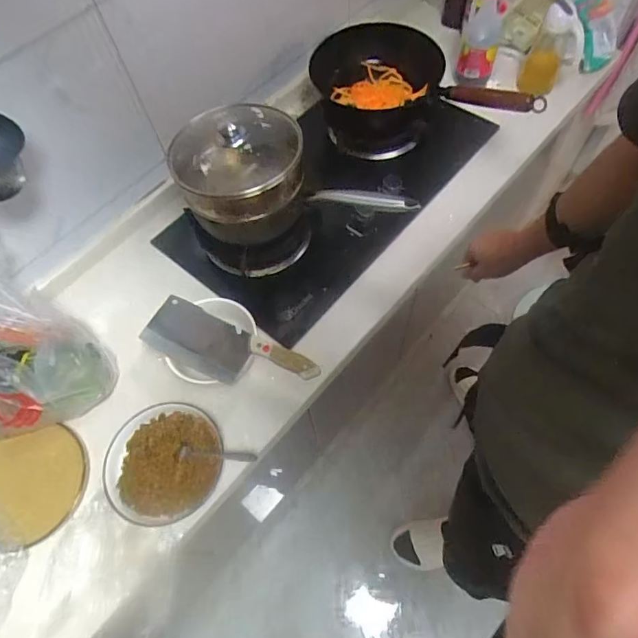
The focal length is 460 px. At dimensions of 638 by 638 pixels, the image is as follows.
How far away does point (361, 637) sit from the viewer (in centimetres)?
135.5

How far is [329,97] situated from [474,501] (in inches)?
37.47

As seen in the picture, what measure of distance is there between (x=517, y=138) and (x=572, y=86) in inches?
10.48

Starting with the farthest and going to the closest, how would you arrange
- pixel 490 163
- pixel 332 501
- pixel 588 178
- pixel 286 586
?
pixel 332 501 → pixel 286 586 → pixel 490 163 → pixel 588 178

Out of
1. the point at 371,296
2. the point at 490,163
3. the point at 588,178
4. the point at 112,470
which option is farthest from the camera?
the point at 490,163

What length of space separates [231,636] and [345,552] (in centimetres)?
42.2

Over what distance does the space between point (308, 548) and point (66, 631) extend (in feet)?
2.939

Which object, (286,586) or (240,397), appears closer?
(240,397)

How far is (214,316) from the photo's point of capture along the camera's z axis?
2.719 feet

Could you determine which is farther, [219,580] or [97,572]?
[219,580]

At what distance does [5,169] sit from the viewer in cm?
71.0

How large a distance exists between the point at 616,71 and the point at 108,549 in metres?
1.790

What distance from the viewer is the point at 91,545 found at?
71.6cm

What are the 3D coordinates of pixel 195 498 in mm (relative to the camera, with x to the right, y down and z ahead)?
(-194, 283, 727)

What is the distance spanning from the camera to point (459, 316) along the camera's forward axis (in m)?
1.703

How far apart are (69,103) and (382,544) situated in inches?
57.08

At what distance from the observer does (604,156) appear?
22.08 inches

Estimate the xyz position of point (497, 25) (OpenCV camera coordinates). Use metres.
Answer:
(0.437, -0.716, 1.141)

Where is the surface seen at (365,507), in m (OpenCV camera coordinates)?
(0.155, 0.628, 1.541)

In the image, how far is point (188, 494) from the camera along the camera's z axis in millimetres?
728

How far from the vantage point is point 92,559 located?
70.7 centimetres

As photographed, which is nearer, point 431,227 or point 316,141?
point 431,227

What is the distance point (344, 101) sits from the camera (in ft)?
3.631
